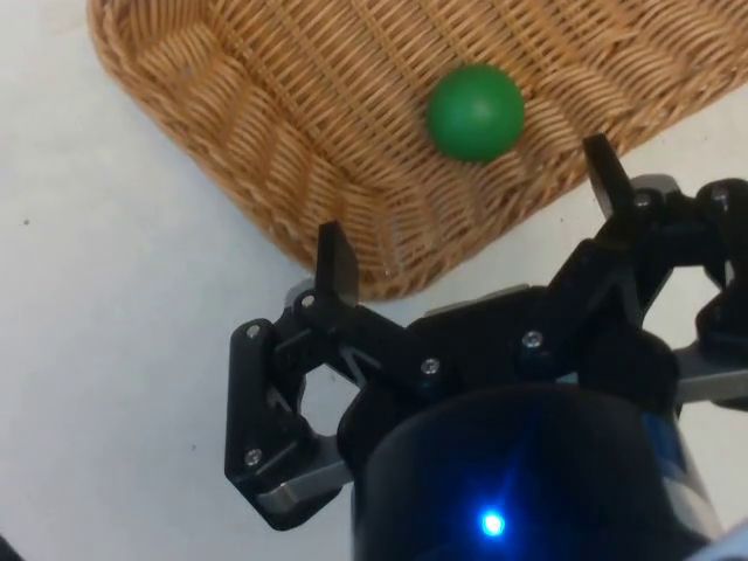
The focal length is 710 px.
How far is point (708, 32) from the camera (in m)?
0.30
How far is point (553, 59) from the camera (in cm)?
33.3
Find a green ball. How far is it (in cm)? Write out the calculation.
Pixel: (476, 104)
Edge pixels: (428, 112), (524, 112)
Size in the image = 524 - 428 = 96 px
True size ~ 4.3 cm
Depth = focal length * true size / size in the image = 710 * 4.3 / 96 = 31.8 cm
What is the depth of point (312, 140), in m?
0.35
